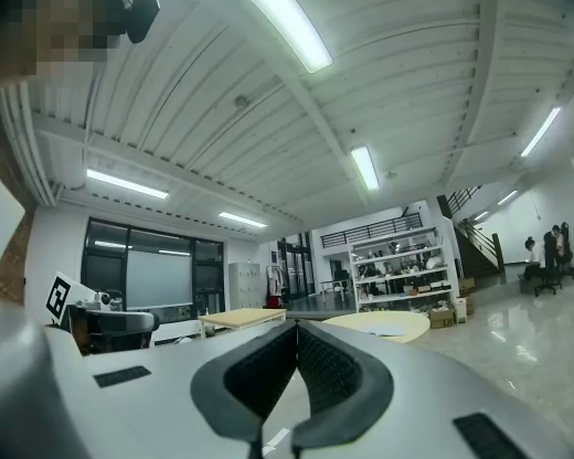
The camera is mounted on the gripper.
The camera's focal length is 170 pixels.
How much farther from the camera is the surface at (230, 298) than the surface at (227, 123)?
276cm
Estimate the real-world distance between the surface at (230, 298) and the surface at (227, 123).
432cm
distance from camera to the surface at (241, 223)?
475cm
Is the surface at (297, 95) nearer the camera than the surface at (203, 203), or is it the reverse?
The surface at (297, 95)
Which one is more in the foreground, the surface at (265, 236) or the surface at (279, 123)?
The surface at (279, 123)
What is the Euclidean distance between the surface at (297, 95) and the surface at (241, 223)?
388cm
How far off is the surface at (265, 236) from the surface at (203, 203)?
277cm
